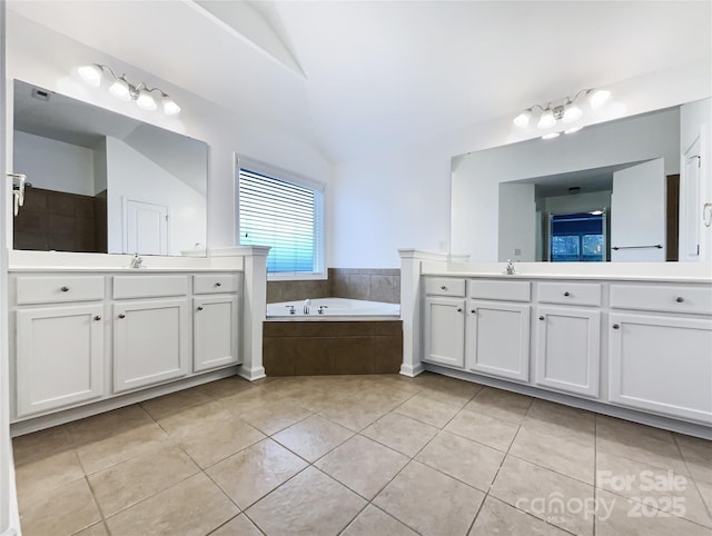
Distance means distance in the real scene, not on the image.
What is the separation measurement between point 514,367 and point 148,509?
2090mm

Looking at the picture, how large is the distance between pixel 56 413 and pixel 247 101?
8.80 ft

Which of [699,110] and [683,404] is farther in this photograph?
[699,110]

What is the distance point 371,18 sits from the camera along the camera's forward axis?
7.49ft

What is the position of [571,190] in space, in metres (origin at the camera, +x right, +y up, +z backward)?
(1.62, 0.58, -2.37)

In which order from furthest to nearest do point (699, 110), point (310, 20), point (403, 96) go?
point (403, 96)
point (310, 20)
point (699, 110)

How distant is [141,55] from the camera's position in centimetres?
227

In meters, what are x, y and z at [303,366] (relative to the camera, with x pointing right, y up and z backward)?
(-0.42, -0.77, -2.48)

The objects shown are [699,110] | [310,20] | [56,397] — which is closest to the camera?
[56,397]

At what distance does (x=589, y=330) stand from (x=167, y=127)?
3305 millimetres

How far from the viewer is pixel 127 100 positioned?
2268 mm

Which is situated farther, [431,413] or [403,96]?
[403,96]

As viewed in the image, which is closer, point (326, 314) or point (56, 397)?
point (56, 397)

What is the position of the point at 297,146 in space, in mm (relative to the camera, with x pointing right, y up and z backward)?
(-652, 1361, -3520)

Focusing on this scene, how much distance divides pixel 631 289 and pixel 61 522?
9.02 ft

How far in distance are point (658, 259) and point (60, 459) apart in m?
3.46

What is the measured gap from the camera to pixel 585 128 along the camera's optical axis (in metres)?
2.32

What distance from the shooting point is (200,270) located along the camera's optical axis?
222 cm

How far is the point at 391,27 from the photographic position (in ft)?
7.58

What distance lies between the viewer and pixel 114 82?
2.20m

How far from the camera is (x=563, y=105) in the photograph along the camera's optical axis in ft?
7.89

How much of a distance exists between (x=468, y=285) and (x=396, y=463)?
138 cm

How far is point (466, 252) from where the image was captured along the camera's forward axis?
9.46ft
